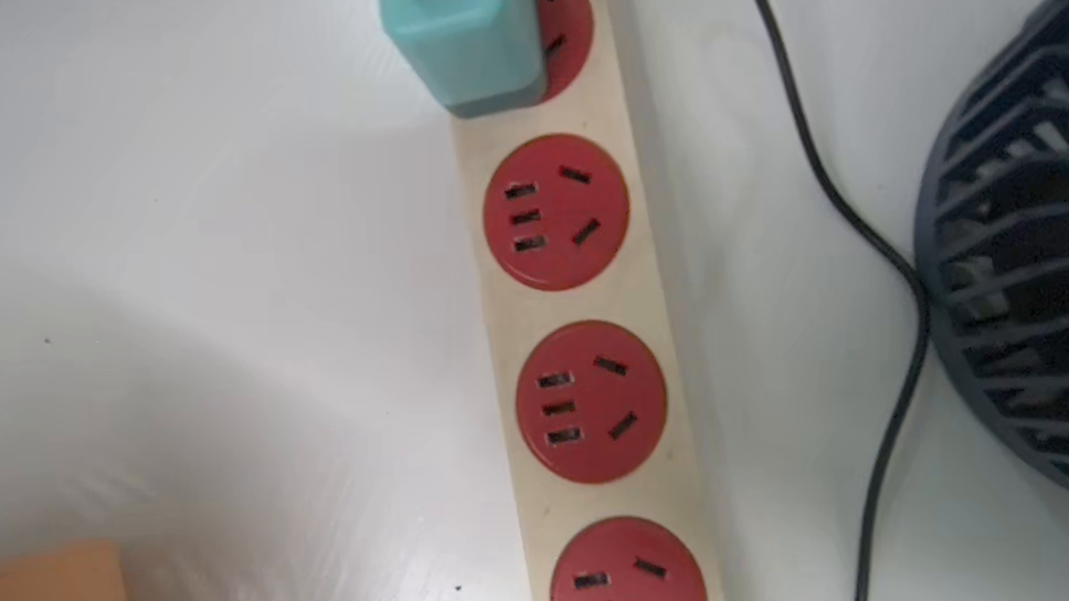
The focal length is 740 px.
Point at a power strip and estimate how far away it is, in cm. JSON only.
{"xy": [583, 301], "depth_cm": 18.6}
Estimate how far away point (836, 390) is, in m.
0.20
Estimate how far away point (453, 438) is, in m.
0.22
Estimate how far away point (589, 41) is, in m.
0.19
